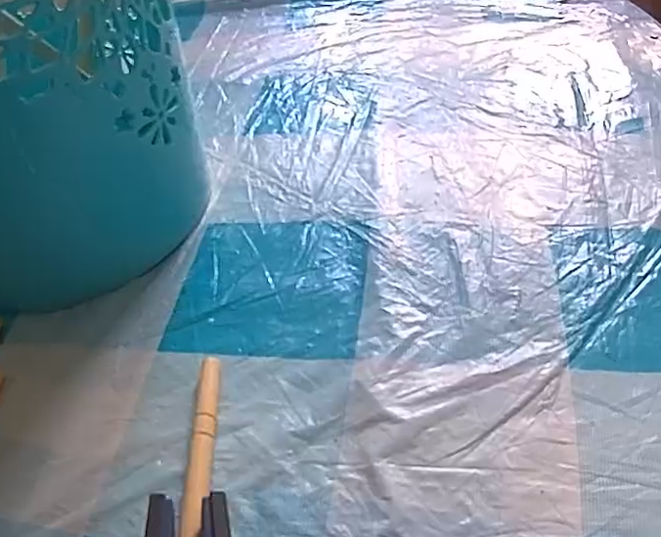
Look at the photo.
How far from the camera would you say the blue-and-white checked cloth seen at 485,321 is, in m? 0.16 m.
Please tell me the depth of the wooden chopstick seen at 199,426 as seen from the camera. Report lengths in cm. 14 cm.
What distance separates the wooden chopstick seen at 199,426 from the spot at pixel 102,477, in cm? 3 cm.
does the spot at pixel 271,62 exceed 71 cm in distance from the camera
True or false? False.
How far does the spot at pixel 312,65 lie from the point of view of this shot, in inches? 11 in.
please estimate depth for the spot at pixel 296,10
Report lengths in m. 0.33 m.
